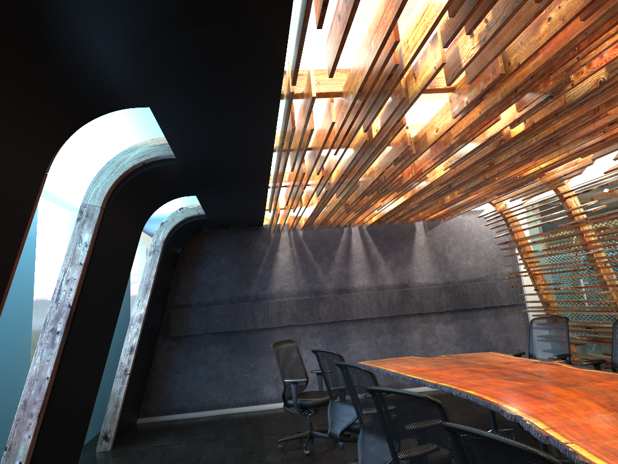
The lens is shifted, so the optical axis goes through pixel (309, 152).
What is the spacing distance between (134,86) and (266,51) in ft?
2.90

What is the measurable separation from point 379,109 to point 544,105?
1.25 metres

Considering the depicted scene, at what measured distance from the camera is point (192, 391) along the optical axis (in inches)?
348

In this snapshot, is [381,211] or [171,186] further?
[381,211]

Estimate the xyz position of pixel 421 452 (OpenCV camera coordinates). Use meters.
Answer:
(0.58, 1.54, 2.71)

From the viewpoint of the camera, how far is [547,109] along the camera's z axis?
4.02 metres

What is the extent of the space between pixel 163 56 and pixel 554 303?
7.59m

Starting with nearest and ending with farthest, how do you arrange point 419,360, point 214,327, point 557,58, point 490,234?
point 557,58 → point 419,360 → point 214,327 → point 490,234

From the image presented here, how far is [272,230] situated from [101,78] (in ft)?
22.8

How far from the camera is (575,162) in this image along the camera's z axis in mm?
6213

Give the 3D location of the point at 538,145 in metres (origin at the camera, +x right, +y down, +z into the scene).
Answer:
(2.19, -0.06, 5.07)

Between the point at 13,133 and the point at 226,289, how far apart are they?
696 centimetres

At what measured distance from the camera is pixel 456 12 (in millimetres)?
2431

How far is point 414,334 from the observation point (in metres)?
9.45

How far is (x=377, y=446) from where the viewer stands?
3863mm

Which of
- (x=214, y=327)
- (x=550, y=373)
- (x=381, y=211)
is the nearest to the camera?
(x=550, y=373)

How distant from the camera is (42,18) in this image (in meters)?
2.37

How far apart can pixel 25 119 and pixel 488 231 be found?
893 cm

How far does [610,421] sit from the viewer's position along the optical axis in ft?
10.8

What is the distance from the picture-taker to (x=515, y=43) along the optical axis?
3112mm

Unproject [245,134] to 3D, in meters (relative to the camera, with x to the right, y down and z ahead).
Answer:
(-0.51, -0.15, 4.28)

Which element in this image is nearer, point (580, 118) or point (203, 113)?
point (203, 113)

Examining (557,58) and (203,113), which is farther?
(203,113)
